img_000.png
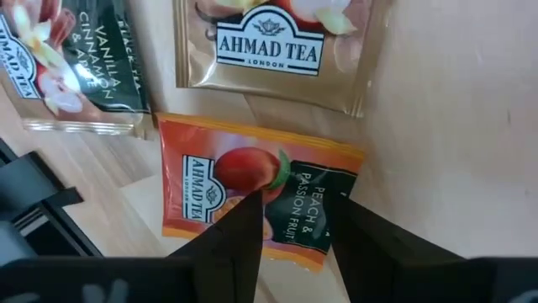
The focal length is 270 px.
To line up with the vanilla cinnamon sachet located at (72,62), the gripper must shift left.
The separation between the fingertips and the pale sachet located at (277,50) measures 6 centimeters.
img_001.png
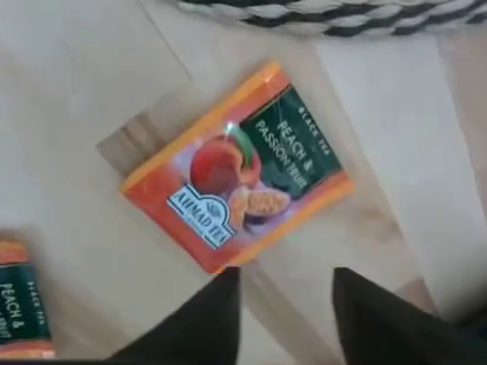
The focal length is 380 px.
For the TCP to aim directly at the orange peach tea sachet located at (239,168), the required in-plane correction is 2 centimeters to the left and 2 centimeters up.
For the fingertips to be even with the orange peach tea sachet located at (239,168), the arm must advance 6 centimeters.
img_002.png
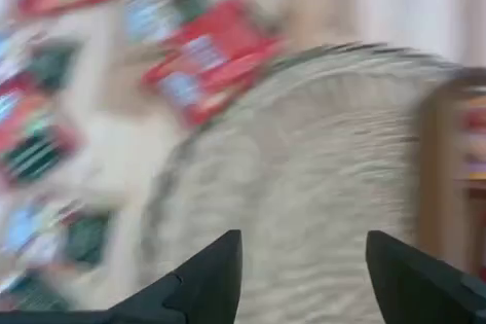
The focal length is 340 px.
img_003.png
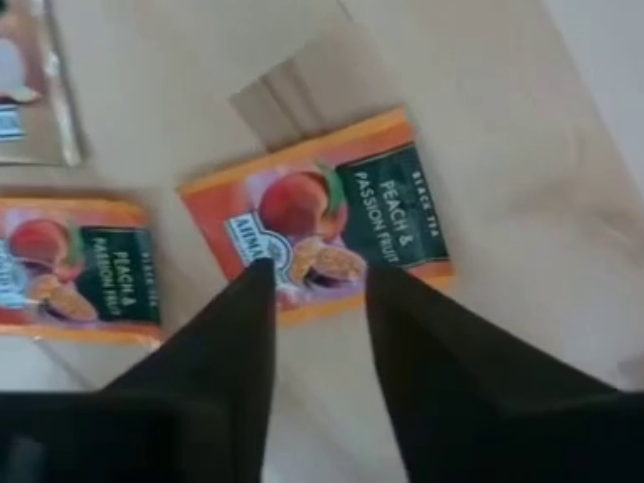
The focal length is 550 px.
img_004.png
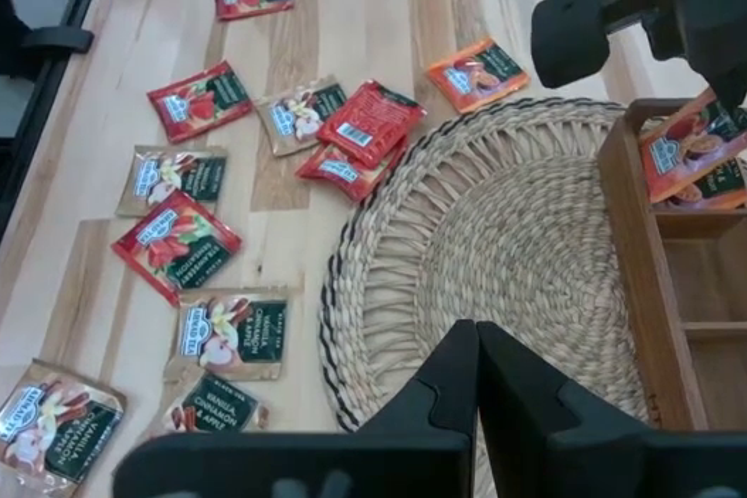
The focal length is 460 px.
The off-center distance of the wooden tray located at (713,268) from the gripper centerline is 19 centimeters to the right.
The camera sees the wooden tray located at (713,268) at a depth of 33 centimeters.
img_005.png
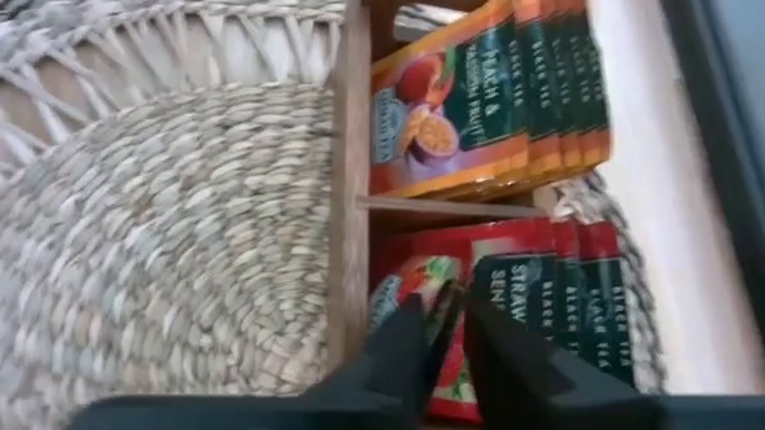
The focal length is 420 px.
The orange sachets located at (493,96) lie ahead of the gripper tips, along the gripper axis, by 5 centimeters.
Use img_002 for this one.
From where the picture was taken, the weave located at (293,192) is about 27 centimeters away.
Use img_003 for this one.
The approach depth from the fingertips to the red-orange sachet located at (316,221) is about 7 centimeters.
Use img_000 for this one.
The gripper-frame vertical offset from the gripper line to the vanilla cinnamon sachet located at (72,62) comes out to 5 centimeters up.
